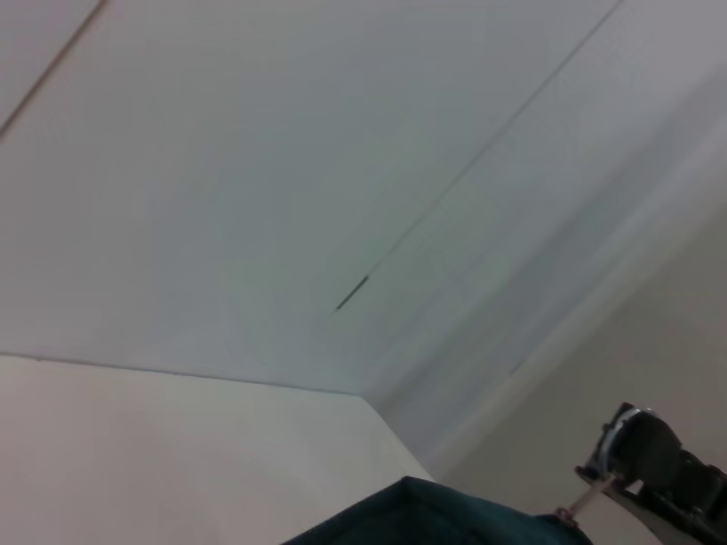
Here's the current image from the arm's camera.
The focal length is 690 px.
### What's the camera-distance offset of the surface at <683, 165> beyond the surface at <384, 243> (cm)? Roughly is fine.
44 centimetres

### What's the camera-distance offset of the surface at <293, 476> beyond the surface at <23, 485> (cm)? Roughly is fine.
22 centimetres

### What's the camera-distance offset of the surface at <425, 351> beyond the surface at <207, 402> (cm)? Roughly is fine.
34 centimetres

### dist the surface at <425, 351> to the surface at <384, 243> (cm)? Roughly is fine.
31 centimetres

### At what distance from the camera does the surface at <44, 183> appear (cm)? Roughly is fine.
34 centimetres

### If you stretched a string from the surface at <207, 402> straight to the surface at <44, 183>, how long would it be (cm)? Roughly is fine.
25 centimetres

